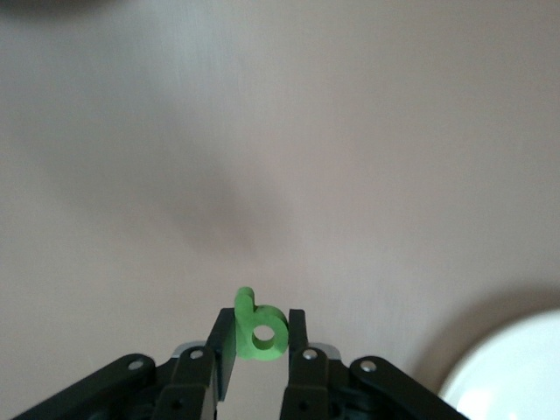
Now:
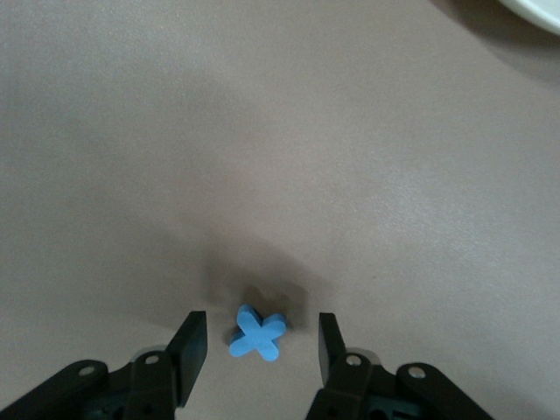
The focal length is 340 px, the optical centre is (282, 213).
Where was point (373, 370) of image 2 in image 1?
on the gripper
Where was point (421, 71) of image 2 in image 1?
out of view
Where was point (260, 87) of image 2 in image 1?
out of view
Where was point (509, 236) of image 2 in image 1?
out of view
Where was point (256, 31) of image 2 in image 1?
out of view
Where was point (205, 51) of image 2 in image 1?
out of view
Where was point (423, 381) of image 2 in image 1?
on the gripper
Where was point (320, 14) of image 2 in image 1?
out of view
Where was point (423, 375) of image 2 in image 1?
on the gripper
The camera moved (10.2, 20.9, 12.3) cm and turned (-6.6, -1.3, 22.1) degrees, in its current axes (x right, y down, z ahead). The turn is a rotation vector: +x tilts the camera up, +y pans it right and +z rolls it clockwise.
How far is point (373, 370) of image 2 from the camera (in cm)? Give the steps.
Same point in image 1: it moves with the camera, so can't triangulate
Estimated depth ≈ 11.5 cm
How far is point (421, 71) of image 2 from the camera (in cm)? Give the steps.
Same point in image 1: out of view, so can't triangulate
Estimated depth ≈ 15.1 cm
